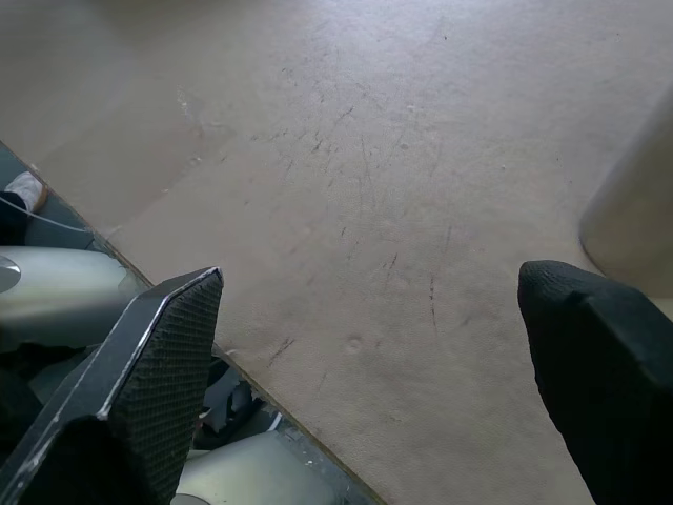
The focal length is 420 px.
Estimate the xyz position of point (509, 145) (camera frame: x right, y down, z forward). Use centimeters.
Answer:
(7.3, -4.3, 16.7)

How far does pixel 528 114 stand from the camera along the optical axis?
6.88 inches

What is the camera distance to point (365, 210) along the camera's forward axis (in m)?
0.16

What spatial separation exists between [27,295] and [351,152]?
33.0 cm

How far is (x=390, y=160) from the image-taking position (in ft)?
0.55

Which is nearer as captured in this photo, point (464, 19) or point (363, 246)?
point (363, 246)

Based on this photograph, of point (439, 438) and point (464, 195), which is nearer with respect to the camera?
point (439, 438)

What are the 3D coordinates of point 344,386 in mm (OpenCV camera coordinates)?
(4, 40, 124)

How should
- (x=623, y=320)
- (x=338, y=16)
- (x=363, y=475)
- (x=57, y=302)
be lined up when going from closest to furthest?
(x=623, y=320)
(x=363, y=475)
(x=338, y=16)
(x=57, y=302)

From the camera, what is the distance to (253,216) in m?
0.16

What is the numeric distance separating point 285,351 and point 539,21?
7.92 inches

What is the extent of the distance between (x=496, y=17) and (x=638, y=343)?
201mm

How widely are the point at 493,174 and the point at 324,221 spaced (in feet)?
0.23

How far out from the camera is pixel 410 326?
0.13 metres

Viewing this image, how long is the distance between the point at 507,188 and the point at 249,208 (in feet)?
0.33

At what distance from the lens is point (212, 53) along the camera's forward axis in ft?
0.69

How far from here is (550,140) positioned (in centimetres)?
16.7

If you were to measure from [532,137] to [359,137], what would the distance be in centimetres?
7.1

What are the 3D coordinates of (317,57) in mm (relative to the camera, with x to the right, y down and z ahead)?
(-6, -95, 201)

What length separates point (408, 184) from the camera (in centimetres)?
16.1

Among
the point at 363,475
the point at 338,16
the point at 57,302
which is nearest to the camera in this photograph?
the point at 363,475

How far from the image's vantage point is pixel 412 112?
180mm

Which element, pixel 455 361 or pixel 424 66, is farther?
pixel 424 66
